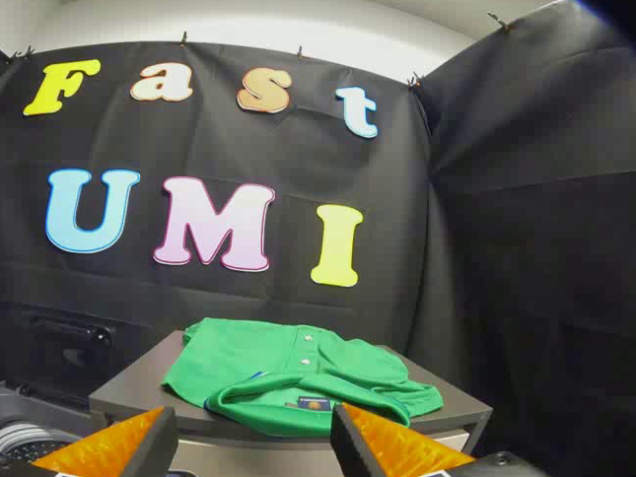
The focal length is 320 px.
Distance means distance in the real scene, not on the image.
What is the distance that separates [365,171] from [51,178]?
3.632ft

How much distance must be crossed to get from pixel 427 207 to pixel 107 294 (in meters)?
1.153

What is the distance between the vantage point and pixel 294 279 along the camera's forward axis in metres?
1.024

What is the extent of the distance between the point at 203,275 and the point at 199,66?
93.2 cm

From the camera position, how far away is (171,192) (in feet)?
3.058

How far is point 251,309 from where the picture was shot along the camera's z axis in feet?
3.151

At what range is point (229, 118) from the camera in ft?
3.428

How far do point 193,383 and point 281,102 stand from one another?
113.1 centimetres

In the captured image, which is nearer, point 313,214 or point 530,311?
point 530,311

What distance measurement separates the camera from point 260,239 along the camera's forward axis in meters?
1.009

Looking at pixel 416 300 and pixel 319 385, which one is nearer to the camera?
pixel 319 385

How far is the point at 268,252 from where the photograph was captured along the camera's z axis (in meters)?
1.012

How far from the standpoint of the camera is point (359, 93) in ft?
4.021

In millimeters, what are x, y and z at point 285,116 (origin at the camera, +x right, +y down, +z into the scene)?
(-100, -519, 1116)

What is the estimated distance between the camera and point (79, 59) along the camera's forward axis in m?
0.865

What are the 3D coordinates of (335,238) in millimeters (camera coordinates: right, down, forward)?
(61, -3, 1092)

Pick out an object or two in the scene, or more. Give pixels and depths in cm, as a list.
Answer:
- green polo shirt [293, 378]: 30.2 cm
- grey cabinet [133, 386]: 25.1 cm

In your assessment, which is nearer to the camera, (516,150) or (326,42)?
(516,150)
